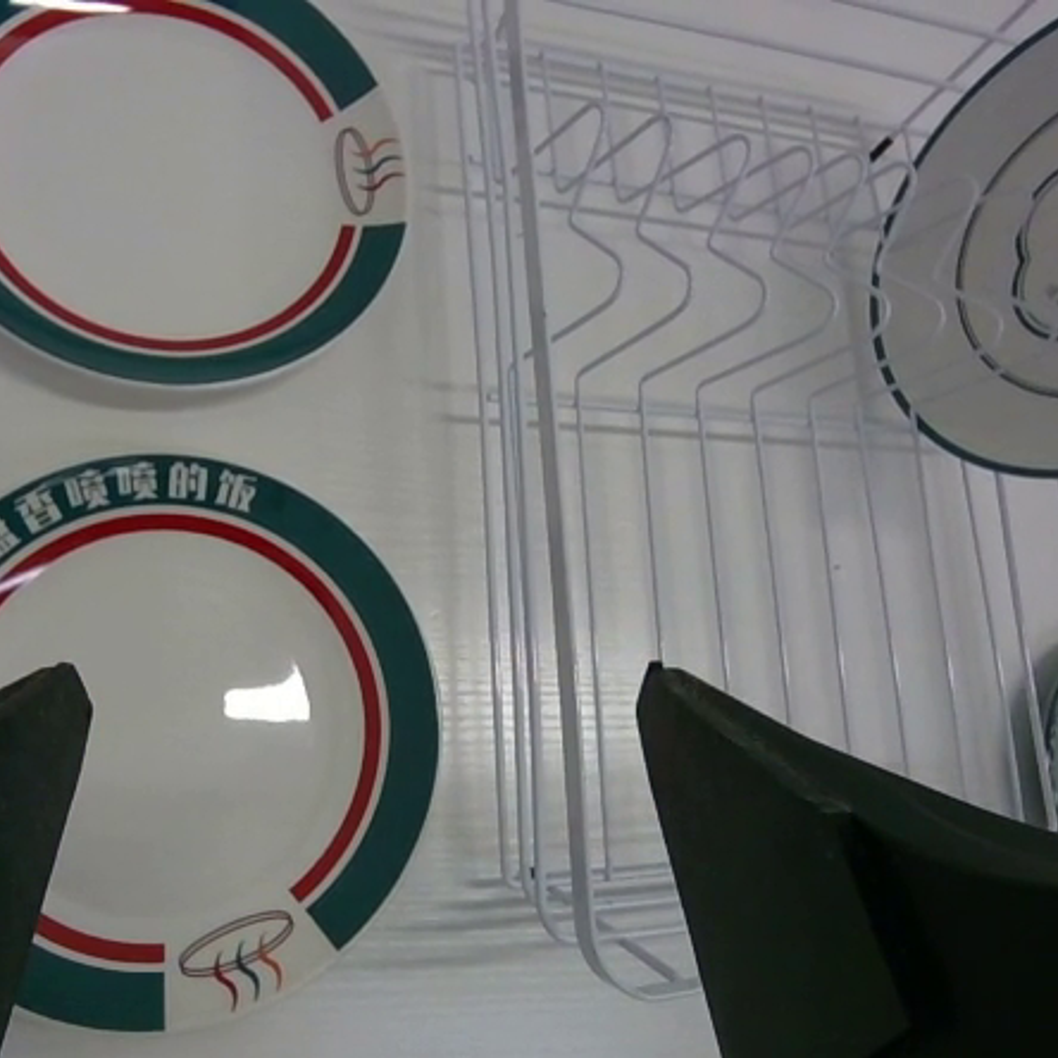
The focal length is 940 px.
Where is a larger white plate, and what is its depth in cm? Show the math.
Location: (1023, 225)
Edges: (1012, 55), (1012, 470)
Size in the image = 470 - 55 = 415 px
Real size ≈ 18.3 cm
Distance from the camera = focal length × real size / size in the image = 940 × 18.3 / 415 = 41.5 cm
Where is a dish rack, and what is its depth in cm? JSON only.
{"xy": [716, 494], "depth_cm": 43.5}
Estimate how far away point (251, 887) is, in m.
0.339
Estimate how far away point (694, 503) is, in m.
0.430
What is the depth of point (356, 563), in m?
0.360
